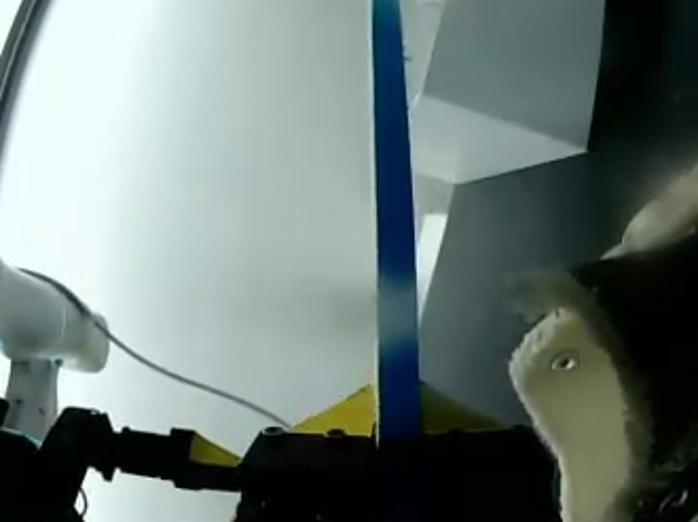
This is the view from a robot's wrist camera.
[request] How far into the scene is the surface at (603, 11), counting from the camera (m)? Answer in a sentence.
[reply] The distance from the camera to the surface at (603, 11) is 0.30 meters.
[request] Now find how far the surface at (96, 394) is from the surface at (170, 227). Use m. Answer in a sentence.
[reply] The segment joining the surface at (170, 227) and the surface at (96, 394) has a length of 0.81 meters.
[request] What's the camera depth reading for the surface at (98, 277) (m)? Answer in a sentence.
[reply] The estimated depth of the surface at (98, 277) from the camera is 1.58 meters.
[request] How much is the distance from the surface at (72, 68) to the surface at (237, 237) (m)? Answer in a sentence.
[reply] The distance from the surface at (72, 68) to the surface at (237, 237) is 1.04 meters.
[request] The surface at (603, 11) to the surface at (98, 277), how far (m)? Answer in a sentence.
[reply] Measured point to point, the surface at (603, 11) and the surface at (98, 277) are 1.79 meters apart.
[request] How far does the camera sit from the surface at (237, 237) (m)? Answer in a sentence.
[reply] The surface at (237, 237) appears at a camera distance of 1.57 meters.
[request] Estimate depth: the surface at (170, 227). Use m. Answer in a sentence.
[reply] The surface at (170, 227) lies at roughly 1.56 meters from the camera.
